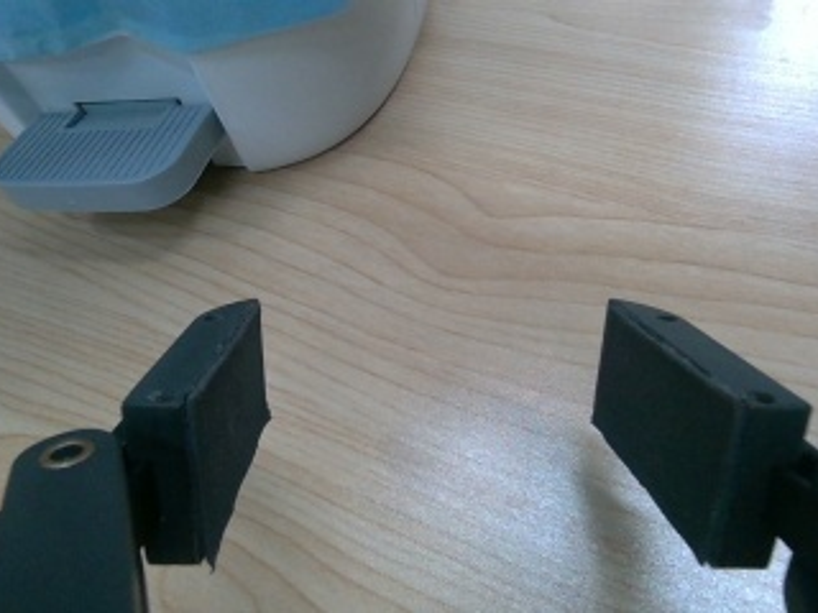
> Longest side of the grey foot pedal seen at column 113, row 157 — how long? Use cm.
6.6
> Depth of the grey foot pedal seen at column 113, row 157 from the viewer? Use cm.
16.2
